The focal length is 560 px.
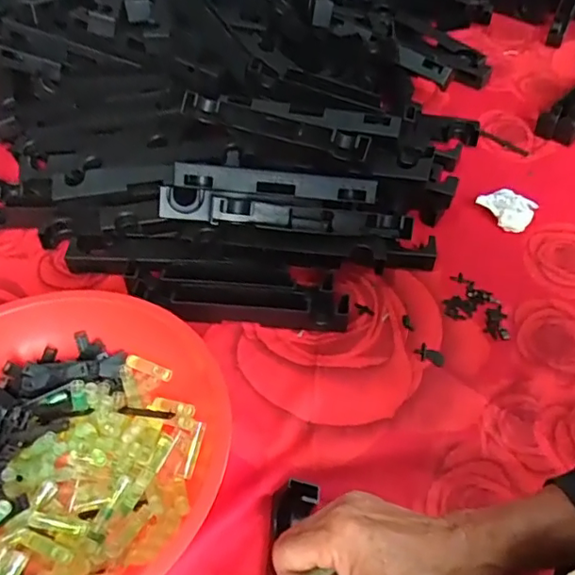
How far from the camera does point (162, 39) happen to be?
65.8cm

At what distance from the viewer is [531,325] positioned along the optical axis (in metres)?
0.54

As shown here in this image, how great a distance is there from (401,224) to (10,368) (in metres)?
0.37

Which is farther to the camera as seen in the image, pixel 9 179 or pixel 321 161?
pixel 9 179

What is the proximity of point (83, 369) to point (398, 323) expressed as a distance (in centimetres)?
28.6

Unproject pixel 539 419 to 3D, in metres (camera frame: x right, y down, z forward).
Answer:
(0.214, 0.112, 0.471)

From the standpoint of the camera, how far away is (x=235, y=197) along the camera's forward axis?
546 millimetres

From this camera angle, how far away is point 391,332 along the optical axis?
1.747ft

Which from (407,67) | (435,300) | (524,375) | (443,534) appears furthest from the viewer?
(407,67)

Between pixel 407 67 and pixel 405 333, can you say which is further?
pixel 407 67

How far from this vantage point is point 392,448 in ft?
1.42

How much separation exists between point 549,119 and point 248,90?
388 mm

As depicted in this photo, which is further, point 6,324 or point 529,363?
point 529,363

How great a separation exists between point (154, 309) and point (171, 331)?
0.02 metres

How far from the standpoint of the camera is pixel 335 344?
511mm

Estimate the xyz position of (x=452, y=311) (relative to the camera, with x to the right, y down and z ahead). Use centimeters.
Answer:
(16.3, 2.4, 54.8)

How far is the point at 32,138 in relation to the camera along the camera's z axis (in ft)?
2.16

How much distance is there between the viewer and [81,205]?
590 millimetres

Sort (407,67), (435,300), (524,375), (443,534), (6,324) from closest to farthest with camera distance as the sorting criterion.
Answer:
(443,534)
(6,324)
(524,375)
(435,300)
(407,67)

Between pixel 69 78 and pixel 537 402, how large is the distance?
0.63m

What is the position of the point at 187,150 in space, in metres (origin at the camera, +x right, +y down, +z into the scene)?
(-0.104, -0.142, 0.586)

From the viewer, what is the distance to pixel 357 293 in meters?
0.56

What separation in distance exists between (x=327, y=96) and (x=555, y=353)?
1.202 ft
